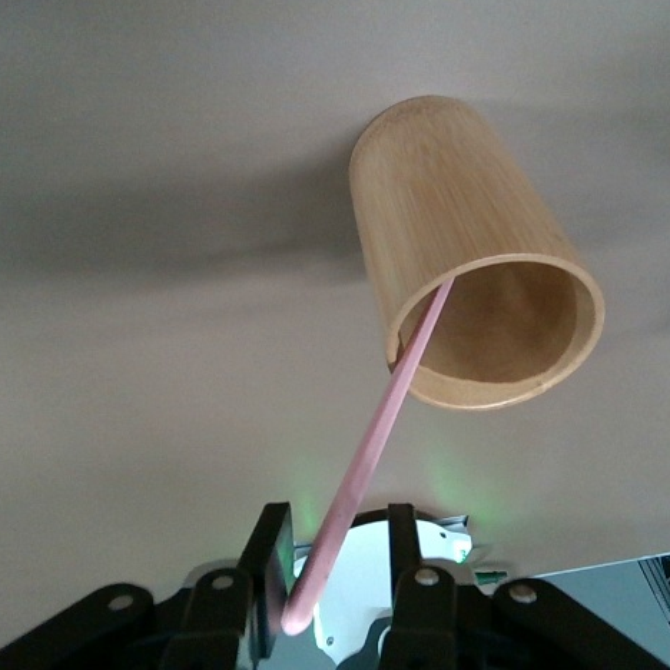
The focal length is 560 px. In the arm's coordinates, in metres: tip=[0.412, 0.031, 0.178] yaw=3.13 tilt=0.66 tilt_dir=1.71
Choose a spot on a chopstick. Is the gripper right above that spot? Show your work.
Chopstick: pixel (362, 477)
Spot straight below the gripper: (312, 208)
Offset right in the picture ≈ 0.008 m
Offset up in the picture ≈ 0.015 m, ignoring height (the point only appears below the landing spot because of the viewpoint)
Picture right, in the arm's axes = (cos(yaw), sin(yaw)) = (cos(3.13), sin(3.13)) = (-1.000, 0.012)
Picture up, in the arm's axes = (-sin(yaw), cos(yaw)) = (-0.012, -1.000)
Move = offset right · picture right + offset up · picture up = 0.008 · (-1.000, 0.012) + 0.015 · (-0.012, -1.000) = (-0.008, -0.015) m
Target = tip + move = (0.412, 0.031) + (-0.008, -0.015) = (0.404, 0.016) m
Length of the move = √((-0.008)² + (-0.015)²) = 0.017 m
Lined up (within 0.02 m)? 0.017 < 0.02, so yes
